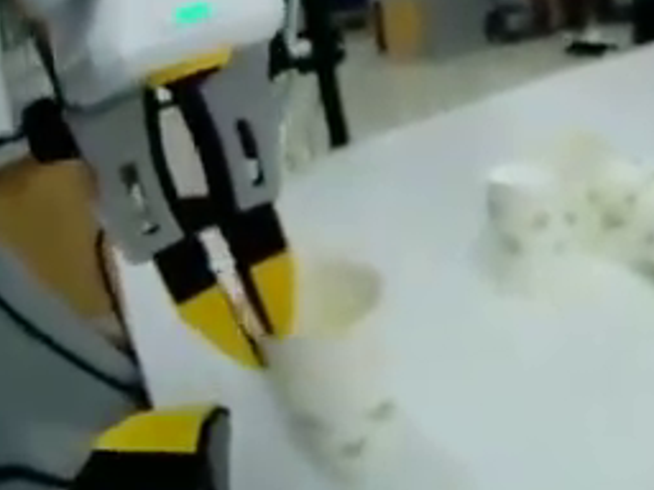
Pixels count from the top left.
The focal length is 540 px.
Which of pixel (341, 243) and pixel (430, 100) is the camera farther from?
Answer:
pixel (430, 100)
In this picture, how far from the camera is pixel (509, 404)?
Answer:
0.29 meters
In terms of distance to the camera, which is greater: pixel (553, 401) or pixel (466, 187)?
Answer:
pixel (466, 187)
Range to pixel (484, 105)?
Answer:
0.81 meters
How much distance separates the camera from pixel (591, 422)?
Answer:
0.25 meters
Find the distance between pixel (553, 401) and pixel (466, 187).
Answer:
0.32 meters
